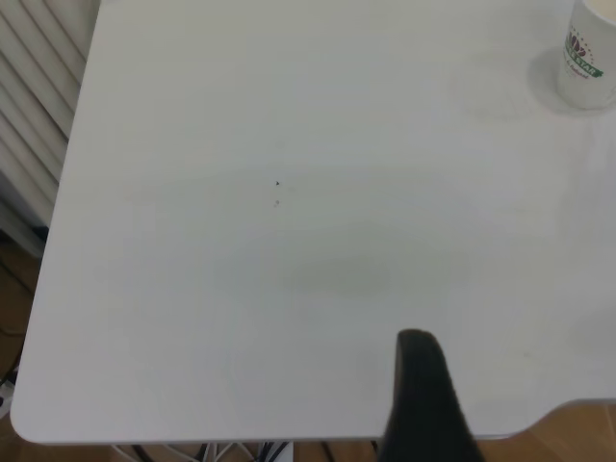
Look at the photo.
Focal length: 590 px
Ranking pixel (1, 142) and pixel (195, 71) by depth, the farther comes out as pixel (1, 142).
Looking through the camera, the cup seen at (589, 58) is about 520 mm away.
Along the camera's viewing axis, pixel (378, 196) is 539 mm out.
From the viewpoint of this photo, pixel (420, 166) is 552 mm away.
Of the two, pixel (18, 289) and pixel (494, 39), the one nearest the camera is pixel (494, 39).
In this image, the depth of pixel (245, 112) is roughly 592 mm.
